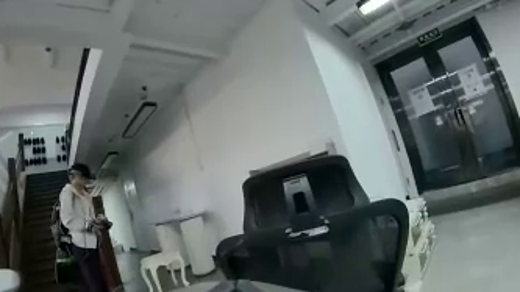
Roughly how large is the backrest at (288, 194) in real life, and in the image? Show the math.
True size ≈ 29.1 cm
Endpoints: (244, 206), (354, 177)
Size in the image = √((354 − 244)² + (206 − 177)²) = 114 px
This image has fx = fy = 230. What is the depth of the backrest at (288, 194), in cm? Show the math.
Depth = focal length × true size ÷ size in the image = 230 × 29.1 ÷ 114 = 58.7 cm
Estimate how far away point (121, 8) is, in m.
1.488
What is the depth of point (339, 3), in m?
2.081
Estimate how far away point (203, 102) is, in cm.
281.5
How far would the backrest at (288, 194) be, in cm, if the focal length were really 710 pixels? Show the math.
Depth = focal length × true size ÷ size in the image = 710 × 29.1 ÷ 114 = 181.2 cm
